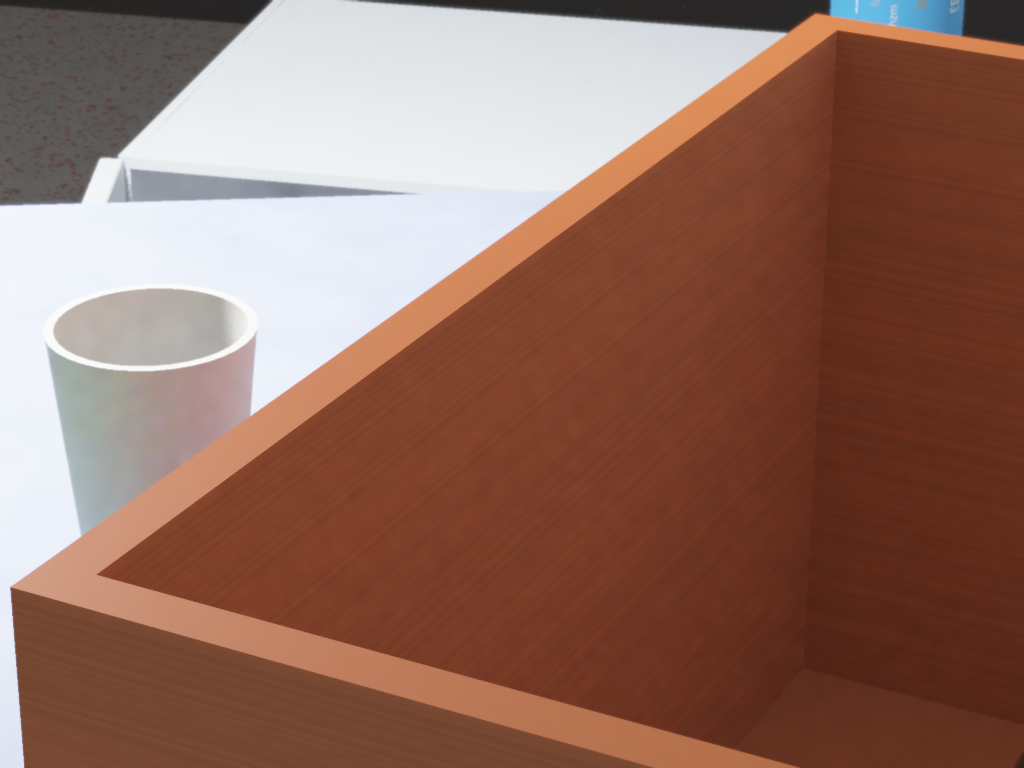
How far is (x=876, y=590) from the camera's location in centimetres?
92.4

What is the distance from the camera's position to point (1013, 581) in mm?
899

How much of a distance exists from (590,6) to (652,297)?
3428mm

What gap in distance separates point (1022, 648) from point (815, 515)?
0.077 metres

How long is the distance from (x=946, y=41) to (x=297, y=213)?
52.1 cm

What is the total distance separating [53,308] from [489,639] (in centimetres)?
53.9

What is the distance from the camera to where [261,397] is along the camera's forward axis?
3.744 feet

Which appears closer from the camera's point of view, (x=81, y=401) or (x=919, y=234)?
(x=919, y=234)

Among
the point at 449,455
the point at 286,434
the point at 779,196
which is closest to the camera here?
the point at 286,434

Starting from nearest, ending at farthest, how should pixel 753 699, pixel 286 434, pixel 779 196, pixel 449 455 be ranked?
pixel 286 434 < pixel 449 455 < pixel 779 196 < pixel 753 699

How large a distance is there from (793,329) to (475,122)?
91.7cm

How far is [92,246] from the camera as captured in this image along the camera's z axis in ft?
4.205

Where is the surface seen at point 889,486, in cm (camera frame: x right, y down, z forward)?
(11.8, 3.2, 90.8)

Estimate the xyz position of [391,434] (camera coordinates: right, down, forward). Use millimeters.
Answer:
(-27, 11, 652)

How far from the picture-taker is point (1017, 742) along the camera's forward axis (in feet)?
2.980

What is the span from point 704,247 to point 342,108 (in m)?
1.020

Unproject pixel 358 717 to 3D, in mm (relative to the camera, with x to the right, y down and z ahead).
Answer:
(-27, 60, 521)

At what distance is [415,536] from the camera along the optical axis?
0.674 m

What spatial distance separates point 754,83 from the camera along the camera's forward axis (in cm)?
81.3

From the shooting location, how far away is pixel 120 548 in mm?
564

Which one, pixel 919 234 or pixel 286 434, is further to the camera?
pixel 919 234

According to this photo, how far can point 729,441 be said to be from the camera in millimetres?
846
